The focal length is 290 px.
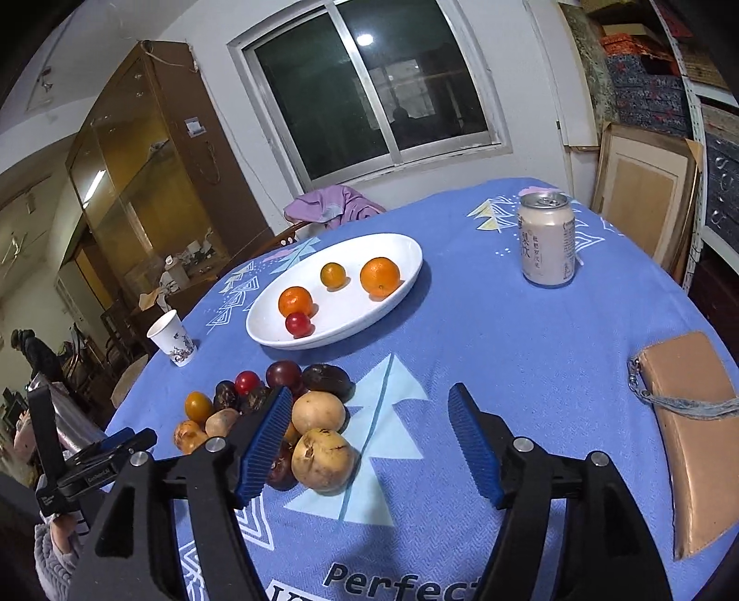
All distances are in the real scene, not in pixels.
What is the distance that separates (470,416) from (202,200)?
4.528ft

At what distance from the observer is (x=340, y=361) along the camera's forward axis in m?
0.294

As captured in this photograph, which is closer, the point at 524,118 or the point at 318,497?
the point at 318,497

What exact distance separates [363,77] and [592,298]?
147.2cm

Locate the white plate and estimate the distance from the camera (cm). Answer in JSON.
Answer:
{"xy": [407, 244], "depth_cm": 39.0}

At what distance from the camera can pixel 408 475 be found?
17.3 centimetres

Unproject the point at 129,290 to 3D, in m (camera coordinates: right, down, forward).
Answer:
(-1.773, -0.181, 1.517)

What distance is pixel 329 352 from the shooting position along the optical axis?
31.1 cm

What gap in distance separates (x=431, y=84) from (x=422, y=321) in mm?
1409

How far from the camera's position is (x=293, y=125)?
4.314 feet

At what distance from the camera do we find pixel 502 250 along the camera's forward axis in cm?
35.2

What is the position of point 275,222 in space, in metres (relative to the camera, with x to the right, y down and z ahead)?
(-0.563, -0.543, 1.541)

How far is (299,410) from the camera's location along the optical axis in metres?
0.219

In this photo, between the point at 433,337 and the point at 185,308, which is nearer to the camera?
the point at 433,337

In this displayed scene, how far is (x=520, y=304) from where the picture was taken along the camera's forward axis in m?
0.263

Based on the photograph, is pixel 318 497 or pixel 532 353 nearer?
pixel 318 497

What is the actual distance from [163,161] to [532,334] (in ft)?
5.280

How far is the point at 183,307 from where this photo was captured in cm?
127.0
